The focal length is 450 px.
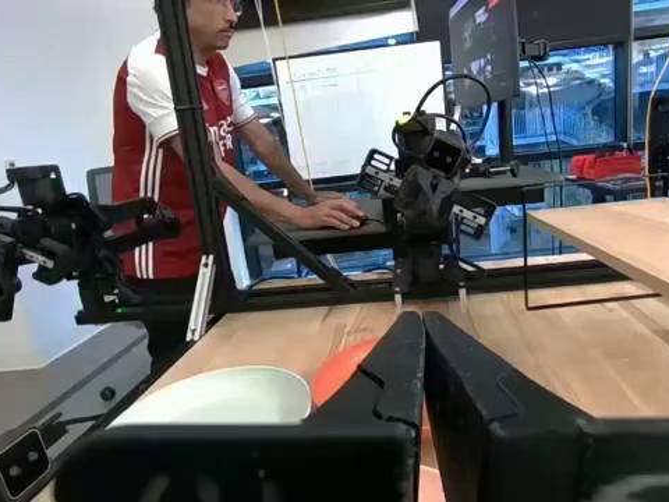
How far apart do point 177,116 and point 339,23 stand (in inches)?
111.14

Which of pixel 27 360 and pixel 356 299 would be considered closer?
pixel 356 299

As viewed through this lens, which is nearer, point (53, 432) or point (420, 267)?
point (53, 432)

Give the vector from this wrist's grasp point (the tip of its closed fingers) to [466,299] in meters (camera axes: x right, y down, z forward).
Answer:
(0.194, 0.059, 0.613)

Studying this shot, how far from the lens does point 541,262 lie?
0.78m

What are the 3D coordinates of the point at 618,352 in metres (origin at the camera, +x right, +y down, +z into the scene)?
(0.327, 0.117, 0.489)

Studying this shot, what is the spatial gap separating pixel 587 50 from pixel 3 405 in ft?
13.25

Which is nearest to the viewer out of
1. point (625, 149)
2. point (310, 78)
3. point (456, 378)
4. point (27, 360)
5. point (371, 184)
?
point (456, 378)

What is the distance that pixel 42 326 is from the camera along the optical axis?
2802 mm

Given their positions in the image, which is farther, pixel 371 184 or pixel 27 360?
pixel 27 360

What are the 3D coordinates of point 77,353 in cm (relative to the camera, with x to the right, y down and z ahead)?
(-159.0, 63.9, 297.6)

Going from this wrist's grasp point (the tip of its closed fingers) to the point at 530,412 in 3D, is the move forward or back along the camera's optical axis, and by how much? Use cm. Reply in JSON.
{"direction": "back", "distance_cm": 5.0}

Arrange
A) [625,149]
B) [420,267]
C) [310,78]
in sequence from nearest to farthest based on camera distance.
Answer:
[420,267] → [625,149] → [310,78]

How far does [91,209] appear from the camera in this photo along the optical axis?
84.5 centimetres

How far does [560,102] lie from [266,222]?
116.50 inches

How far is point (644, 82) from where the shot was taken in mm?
2906

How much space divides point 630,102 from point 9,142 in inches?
144.77

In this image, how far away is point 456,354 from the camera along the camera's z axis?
7.8cm

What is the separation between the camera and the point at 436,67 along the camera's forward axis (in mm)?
3025

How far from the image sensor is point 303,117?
10.626 feet

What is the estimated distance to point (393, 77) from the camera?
3.08 meters

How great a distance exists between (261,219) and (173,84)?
24.9cm

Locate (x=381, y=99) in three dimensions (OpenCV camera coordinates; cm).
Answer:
(33.0, -104.5, 311.8)

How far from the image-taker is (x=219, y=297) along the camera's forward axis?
2.695 ft

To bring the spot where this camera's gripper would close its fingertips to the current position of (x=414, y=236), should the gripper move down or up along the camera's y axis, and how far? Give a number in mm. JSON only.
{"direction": "up", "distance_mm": 44}

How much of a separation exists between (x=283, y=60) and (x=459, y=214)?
2.92 meters

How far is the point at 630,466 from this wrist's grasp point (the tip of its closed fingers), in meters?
0.07
